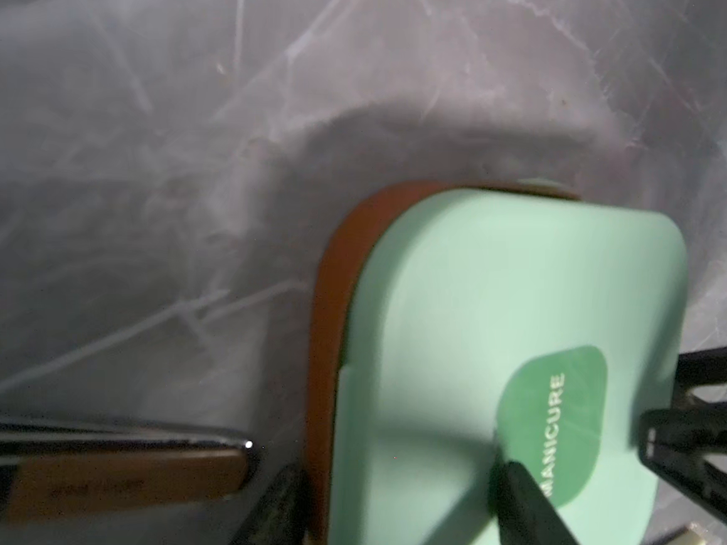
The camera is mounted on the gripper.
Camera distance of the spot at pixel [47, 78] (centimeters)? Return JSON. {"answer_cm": 6.8}
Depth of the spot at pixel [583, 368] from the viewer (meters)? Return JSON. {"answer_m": 0.094}
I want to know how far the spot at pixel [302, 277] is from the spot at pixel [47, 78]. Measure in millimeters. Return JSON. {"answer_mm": 50}
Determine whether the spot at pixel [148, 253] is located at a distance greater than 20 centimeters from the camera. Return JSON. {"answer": false}
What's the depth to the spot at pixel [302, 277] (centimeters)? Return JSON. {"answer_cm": 9.0}
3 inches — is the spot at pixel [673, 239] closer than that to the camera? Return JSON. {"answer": false}
